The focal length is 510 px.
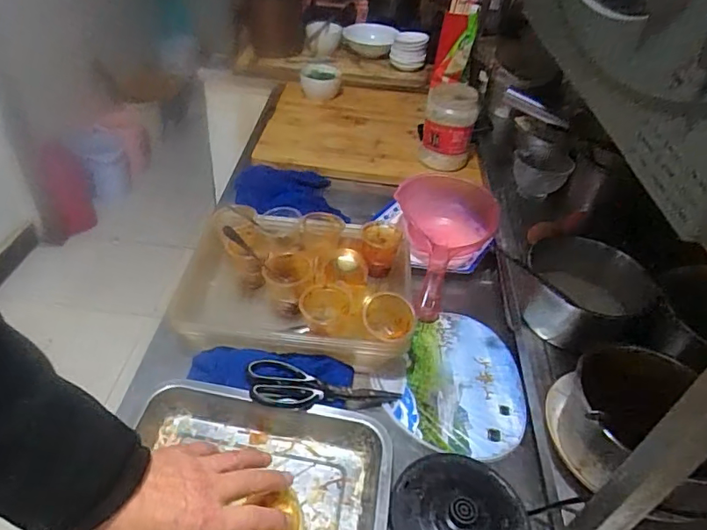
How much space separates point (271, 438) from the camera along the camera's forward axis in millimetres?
602

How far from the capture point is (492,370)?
722 mm

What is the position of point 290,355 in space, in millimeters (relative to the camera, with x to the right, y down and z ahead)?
(-83, 118, 667)

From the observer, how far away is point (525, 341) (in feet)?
2.390

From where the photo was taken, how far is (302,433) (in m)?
0.601

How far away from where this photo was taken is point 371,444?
59.1 centimetres

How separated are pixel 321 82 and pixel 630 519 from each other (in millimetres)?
1107

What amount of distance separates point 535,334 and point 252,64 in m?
1.090

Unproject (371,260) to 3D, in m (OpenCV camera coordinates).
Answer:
(0.026, -0.008, 0.789)

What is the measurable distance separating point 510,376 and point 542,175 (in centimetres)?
40.5

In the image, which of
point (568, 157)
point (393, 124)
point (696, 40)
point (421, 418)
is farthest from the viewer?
point (393, 124)

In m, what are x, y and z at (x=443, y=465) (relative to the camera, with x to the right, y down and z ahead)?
(0.102, 0.229, 0.596)

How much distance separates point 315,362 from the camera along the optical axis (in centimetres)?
66.6

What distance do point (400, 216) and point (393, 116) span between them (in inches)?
16.51

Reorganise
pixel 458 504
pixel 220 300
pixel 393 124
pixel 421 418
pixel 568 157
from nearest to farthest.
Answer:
1. pixel 458 504
2. pixel 421 418
3. pixel 220 300
4. pixel 568 157
5. pixel 393 124

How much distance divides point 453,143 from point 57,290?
144.2cm

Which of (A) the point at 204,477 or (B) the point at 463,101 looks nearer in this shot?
(A) the point at 204,477

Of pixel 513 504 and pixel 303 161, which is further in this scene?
pixel 303 161

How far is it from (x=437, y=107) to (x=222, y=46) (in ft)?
2.713

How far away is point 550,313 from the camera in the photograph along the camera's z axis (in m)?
0.699

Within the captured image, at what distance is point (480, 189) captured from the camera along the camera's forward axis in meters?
0.894

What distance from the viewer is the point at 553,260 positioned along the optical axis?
79.3 cm

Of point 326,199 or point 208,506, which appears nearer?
point 208,506
